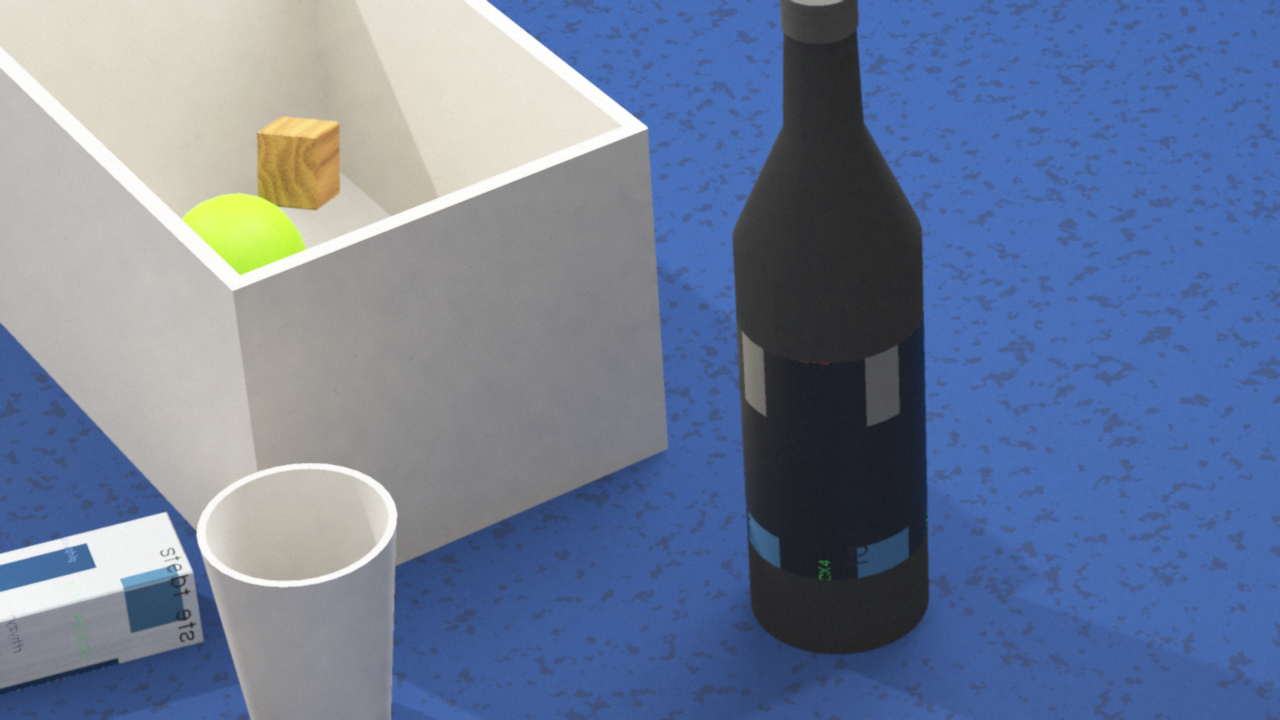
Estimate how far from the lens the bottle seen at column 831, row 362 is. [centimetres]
164 cm.
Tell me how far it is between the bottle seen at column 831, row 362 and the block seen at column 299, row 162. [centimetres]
34 cm.
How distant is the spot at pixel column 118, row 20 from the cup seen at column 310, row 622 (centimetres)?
42 cm.
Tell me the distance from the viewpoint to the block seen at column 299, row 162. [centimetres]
187 cm.
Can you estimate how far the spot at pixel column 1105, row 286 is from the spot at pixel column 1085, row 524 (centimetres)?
18 cm.
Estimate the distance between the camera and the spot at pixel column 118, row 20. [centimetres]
194 cm.
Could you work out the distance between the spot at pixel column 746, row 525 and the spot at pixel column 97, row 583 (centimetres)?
28 cm.
